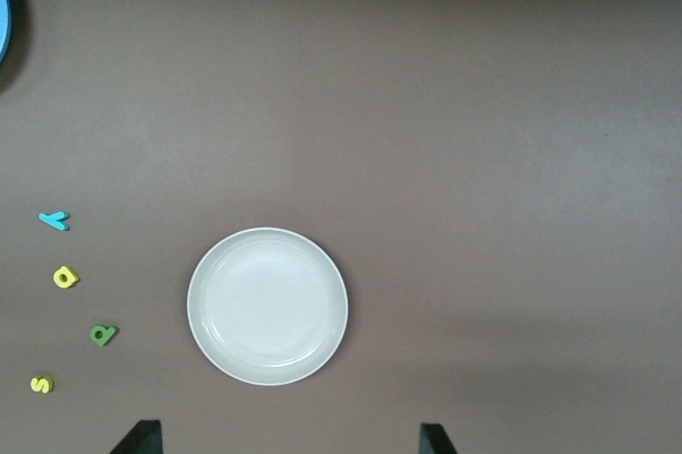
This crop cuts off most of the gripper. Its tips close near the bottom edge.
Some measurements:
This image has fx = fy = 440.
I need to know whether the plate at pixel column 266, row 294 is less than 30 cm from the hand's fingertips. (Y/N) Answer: N
